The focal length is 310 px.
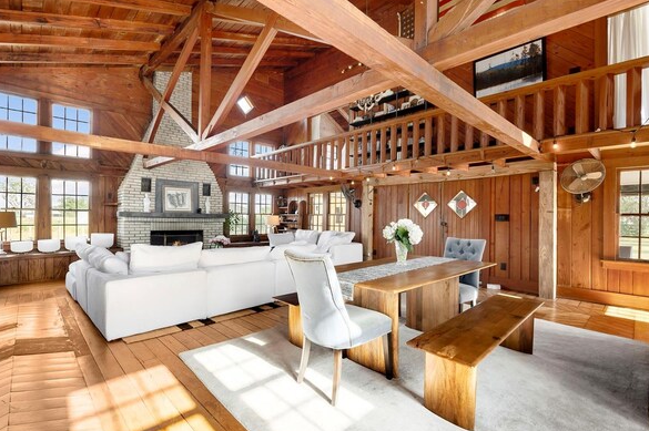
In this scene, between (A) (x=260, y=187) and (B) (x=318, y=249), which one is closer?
(B) (x=318, y=249)

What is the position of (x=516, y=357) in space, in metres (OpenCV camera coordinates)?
(1.78, 1.32, 2.94)

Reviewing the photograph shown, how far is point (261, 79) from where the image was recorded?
33.0 feet

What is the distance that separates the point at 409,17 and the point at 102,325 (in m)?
7.94

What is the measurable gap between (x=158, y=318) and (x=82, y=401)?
1.31 m

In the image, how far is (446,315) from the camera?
134 inches

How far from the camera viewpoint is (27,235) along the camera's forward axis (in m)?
6.28

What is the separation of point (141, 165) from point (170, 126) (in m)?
1.24

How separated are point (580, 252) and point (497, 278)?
1.31m

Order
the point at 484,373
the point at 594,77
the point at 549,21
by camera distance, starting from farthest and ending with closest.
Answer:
the point at 594,77 → the point at 484,373 → the point at 549,21

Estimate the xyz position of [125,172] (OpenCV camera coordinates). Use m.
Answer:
(-4.91, -1.07, 7.49)

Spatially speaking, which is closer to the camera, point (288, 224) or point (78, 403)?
point (78, 403)

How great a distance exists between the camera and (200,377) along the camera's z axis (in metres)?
2.45

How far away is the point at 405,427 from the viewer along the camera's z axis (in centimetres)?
192

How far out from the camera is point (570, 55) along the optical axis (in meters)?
5.54

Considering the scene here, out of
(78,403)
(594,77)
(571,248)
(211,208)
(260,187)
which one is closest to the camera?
(78,403)

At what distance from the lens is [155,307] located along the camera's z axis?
3350mm

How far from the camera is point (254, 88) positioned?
9.88 m

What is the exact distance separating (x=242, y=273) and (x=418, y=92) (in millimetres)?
3002

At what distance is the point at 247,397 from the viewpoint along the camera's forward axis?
221 centimetres

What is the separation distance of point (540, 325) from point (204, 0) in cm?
689

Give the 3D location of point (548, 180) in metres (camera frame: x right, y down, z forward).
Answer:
(3.59, -0.57, 5.12)

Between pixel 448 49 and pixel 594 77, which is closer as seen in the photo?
pixel 448 49
